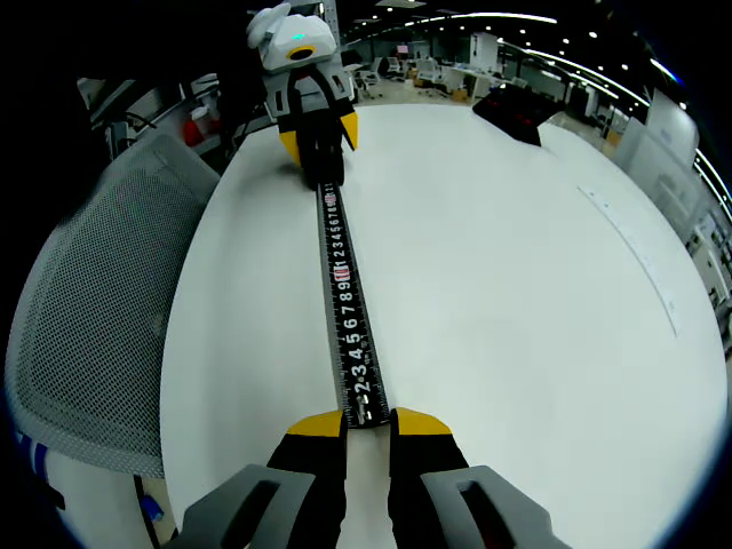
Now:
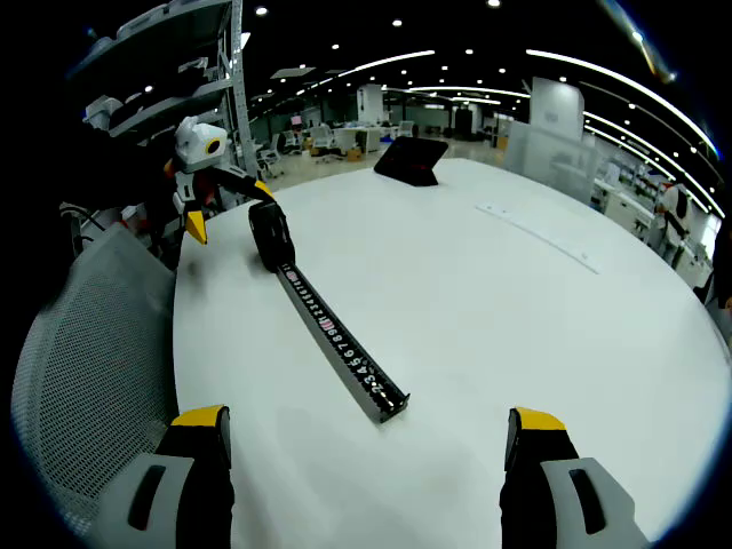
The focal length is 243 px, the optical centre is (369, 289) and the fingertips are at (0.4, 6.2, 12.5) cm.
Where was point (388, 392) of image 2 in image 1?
[372, 400]
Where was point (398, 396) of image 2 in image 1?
[382, 412]
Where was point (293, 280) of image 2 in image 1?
[329, 205]
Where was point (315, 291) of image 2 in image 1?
[347, 224]
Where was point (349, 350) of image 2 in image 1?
[352, 319]
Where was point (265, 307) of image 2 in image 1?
[293, 232]
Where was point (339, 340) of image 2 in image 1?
[347, 299]
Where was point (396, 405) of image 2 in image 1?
[375, 421]
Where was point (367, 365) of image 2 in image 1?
[365, 350]
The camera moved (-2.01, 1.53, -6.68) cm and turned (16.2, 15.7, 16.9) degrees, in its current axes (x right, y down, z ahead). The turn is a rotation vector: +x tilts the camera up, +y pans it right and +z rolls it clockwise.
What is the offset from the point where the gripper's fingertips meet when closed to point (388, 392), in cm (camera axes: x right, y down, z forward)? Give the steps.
Match in image 1: (372, 400)
Lens distortion: small
Corrected for the turn = (372, 400) rotated by (-16.2, -15.7, -16.9) degrees = (350, 504)
Shift in y = 504 - 392 = 112 px
Pixels from centre = 504 - 289 = 215 px
Depth = (focal length * move down - pixels from centre * move ahead) / shift = (243 * 1.53 - 215 * (-6.68)) / 112 = (371.79 - (-1436.2)) / 112 = 1807.99 / 112 = 16.1 cm
Right of the camera ≈ 1.4 cm
Down from the camera ≈ 7.3 cm
Offset = (right, down, depth) - fingertips = (1.4, 7.3, 16.1) - (0.4, 6.2, 12.5) = (1.0, 1.1, 3.6) cm
Between the fingers? no
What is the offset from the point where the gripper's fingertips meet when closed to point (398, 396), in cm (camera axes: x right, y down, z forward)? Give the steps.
Match in image 1: (382, 412)
Lens distortion: small
Corrected for the turn = (382, 412) rotated by (-16.2, -15.7, -16.9) degrees = (366, 514)
Shift in y = 514 - 396 = 118 px
Pixels from centre = 514 - 289 = 225 px
Depth = (focal length * move down - pixels from centre * move ahead) / shift = (243 * 1.53 - 225 * (-6.68)) / 118 = (371.79 - (-1503)) / 118 = 1874.79 / 118 = 15.9 cm
Right of the camera ≈ 2.0 cm
Down from the camera ≈ 7.5 cm
Offset = (right, down, depth) - fingertips = (2.0, 7.5, 15.9) - (0.4, 6.2, 12.5) = (1.6, 1.3, 3.4) cm
Between the fingers? no
